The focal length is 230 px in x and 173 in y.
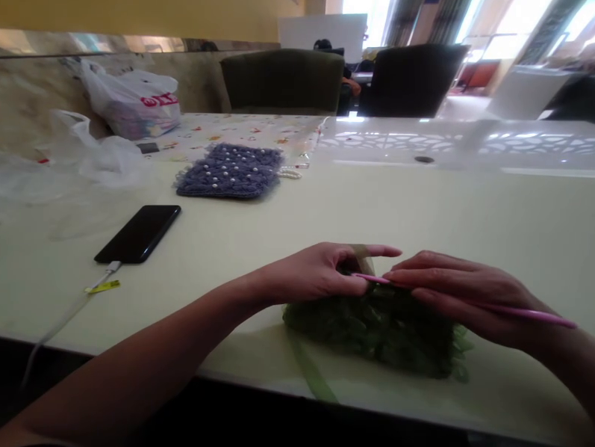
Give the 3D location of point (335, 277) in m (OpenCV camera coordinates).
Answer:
(0.034, 0.063, 0.209)

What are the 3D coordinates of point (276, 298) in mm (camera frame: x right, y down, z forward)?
(-18, 88, 206)

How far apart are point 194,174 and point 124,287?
333 mm

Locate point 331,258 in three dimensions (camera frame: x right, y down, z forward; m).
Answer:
(0.032, 0.044, 0.221)

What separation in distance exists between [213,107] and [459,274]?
6.223 ft

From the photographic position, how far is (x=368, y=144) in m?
5.101

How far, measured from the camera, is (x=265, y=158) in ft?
1.999

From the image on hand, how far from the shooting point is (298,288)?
0.202 metres

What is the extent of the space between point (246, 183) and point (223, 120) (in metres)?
0.830

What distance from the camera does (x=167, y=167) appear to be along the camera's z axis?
63.9 centimetres

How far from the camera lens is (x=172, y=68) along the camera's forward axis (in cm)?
107.2

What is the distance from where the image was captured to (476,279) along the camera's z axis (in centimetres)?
17.3

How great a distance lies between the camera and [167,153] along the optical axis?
0.728 metres

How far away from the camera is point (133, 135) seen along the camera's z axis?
820 millimetres

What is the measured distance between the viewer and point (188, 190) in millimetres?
506
